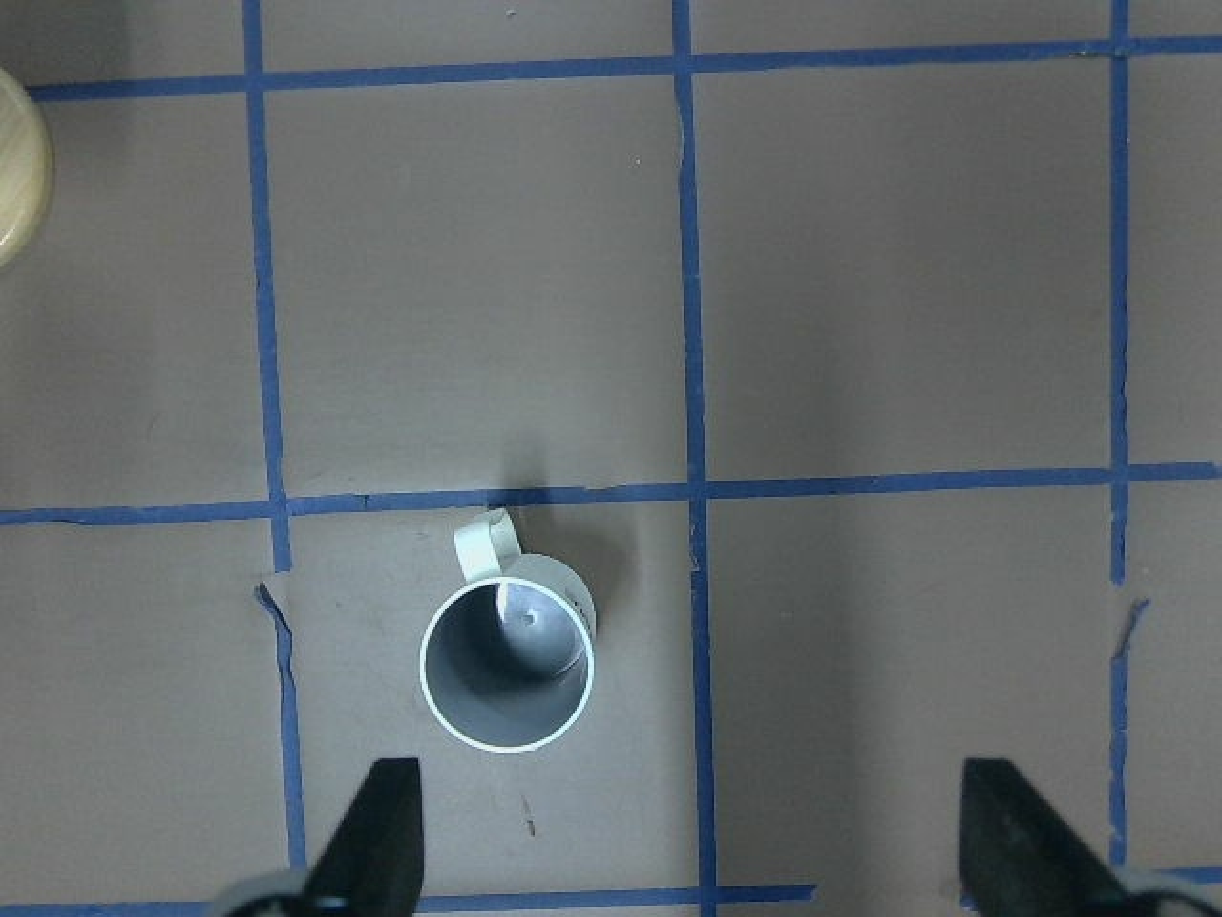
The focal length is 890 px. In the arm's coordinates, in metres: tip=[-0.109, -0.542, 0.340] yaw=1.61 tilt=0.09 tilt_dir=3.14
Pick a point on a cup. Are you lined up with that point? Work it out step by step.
Cup: at (506, 648)
Where the gripper would land: (641, 551)
Offset right in the image ≈ -0.078 m
Offset up in the image ≈ -0.055 m
Image right, in the arm's axes = (cos(yaw), sin(yaw)) = (cos(1.61), sin(1.61)) = (-0.039, 0.999)
Image up, in the arm's axes = (-sin(yaw), cos(yaw)) = (-0.999, -0.039)
Move = offset right * image right + offset up * image up = -0.078 * (-0.039, 0.999) + (-0.055) * (-0.999, -0.039) = (0.058, -0.076) m
New position = tip + move = (-0.109, -0.542) + (0.058, -0.076) = (-0.051, -0.618) m
Distance to move = sqrt(0.058^2 + (-0.076)^2) = 0.096 m
Lined up (within 0.02 m)? 0.096 >= 0.02, so no
